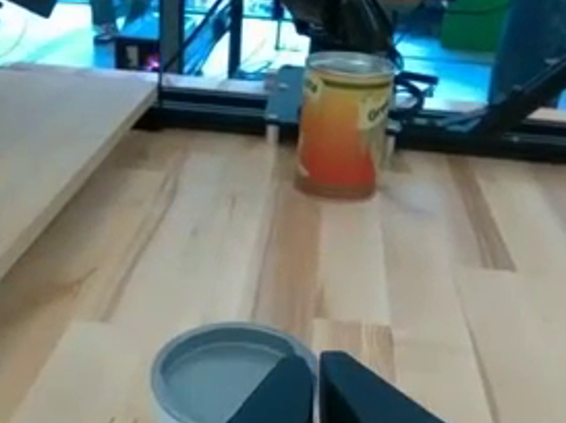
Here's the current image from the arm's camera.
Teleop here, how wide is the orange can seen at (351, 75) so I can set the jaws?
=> 0.063 m
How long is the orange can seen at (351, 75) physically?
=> 0.106 m
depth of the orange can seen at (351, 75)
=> 0.476 m
